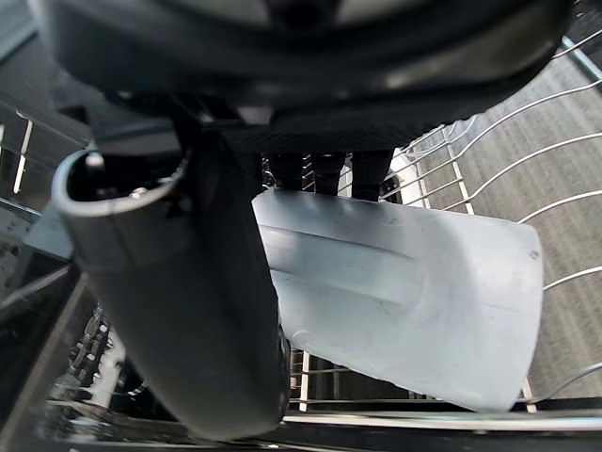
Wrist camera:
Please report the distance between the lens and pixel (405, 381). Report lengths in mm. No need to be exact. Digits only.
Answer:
93
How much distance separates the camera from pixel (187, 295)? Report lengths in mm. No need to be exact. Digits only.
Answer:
52
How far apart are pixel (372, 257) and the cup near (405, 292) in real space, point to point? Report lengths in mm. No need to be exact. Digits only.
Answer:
17
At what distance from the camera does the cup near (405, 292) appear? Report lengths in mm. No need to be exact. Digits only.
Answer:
100
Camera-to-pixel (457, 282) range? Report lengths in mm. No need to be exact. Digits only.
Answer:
100
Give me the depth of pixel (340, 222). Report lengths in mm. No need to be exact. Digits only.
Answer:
119
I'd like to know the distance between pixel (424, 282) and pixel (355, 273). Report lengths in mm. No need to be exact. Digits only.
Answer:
25
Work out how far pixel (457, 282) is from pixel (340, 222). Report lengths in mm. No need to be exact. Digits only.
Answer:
48
